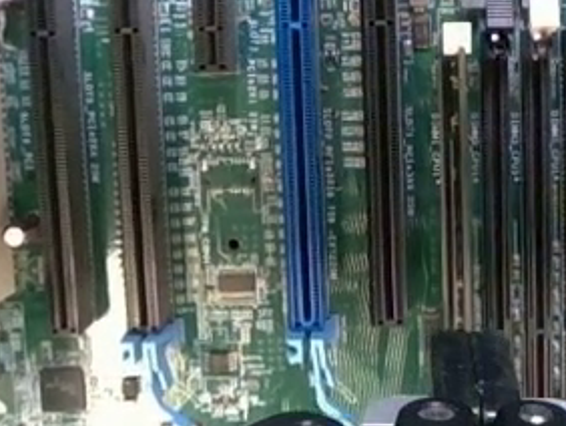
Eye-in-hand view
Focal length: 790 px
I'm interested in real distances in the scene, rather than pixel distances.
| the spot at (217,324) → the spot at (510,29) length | 4.2 in. |
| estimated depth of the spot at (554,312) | 7.9 in. |
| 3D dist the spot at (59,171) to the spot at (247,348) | 2.6 in. |
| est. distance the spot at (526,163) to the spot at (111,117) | 4.2 in. |
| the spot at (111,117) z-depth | 8.3 in. |
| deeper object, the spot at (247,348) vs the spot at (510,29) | The spot at (247,348). |
